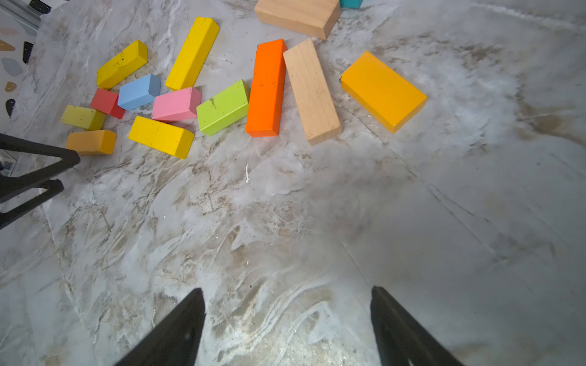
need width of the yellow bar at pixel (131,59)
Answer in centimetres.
3.3 cm

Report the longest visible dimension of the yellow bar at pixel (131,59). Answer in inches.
3.8 in

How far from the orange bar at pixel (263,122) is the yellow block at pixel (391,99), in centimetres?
10.5 cm

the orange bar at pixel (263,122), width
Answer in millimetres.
31 mm

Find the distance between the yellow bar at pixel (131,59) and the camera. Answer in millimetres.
292 mm

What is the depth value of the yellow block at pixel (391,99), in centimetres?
15.1 cm

